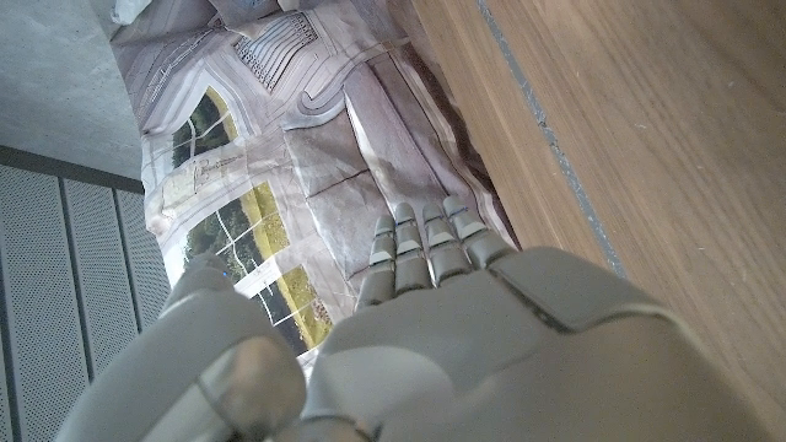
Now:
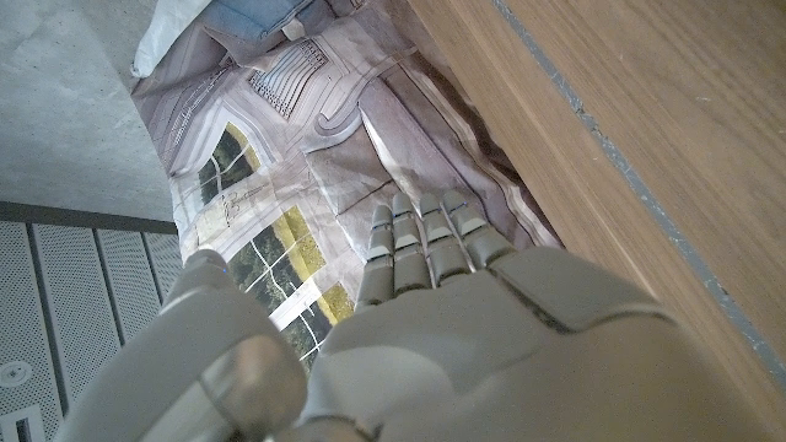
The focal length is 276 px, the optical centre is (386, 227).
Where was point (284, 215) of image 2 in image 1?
[253, 190]
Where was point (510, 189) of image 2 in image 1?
[482, 196]
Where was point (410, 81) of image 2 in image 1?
[398, 72]
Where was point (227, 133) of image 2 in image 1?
[207, 97]
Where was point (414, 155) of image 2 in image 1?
[393, 148]
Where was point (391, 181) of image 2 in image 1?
[366, 170]
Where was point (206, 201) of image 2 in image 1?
[177, 165]
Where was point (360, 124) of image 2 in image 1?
[343, 108]
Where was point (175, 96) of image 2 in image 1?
[155, 50]
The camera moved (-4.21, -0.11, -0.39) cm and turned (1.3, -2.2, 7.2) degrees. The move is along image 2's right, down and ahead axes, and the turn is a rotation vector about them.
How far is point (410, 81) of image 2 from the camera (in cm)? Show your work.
Same point in image 1: (398, 72)
Lens distortion: small, but non-square pixels can throw off triangulation
Estimated depth ≈ 59.5 cm
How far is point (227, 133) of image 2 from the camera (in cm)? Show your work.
Same point in image 1: (207, 97)
Lens distortion: small, but non-square pixels can throw off triangulation
Estimated depth ≈ 75.5 cm
